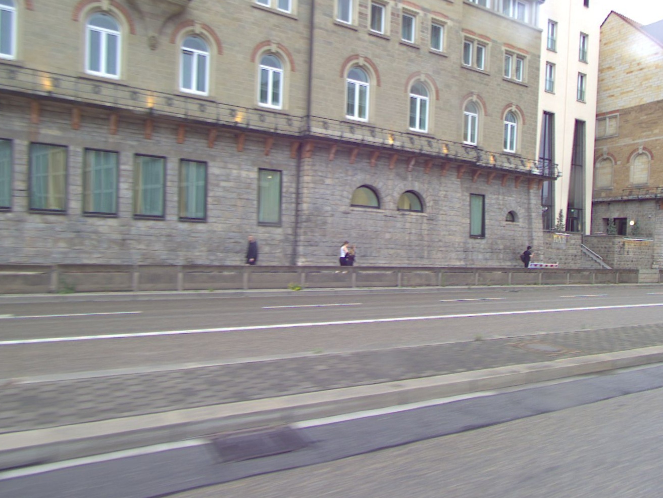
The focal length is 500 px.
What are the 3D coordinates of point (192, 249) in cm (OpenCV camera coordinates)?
(-542, 0, 1961)

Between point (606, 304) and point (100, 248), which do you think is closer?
point (606, 304)

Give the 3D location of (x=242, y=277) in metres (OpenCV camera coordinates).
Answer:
(-2.98, 0.92, 16.78)

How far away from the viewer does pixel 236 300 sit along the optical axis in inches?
531

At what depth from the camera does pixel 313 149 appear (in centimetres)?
2171

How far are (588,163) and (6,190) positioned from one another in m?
39.5

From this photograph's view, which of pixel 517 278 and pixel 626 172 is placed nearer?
pixel 517 278

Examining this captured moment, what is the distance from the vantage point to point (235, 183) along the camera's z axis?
20.5 metres

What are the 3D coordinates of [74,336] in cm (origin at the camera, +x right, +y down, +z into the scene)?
(-386, 127, 761)

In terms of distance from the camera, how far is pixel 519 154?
29.0 meters

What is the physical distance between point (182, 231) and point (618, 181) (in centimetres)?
3544

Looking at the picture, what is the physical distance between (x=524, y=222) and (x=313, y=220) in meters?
14.2

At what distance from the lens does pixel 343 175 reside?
2242 centimetres

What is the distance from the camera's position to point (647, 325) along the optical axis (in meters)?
9.41

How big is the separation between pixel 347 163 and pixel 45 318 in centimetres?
1531

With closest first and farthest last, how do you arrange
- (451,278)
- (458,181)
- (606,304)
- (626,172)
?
(606,304) → (451,278) → (458,181) → (626,172)

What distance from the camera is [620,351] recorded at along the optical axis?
7.02 meters

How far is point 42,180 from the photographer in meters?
17.4

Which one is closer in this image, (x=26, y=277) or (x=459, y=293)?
(x=26, y=277)

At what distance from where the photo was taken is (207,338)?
7689 millimetres

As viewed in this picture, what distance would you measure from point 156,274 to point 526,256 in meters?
20.4

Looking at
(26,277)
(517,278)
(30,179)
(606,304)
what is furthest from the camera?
(517,278)

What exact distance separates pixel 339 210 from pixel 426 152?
17.4 ft
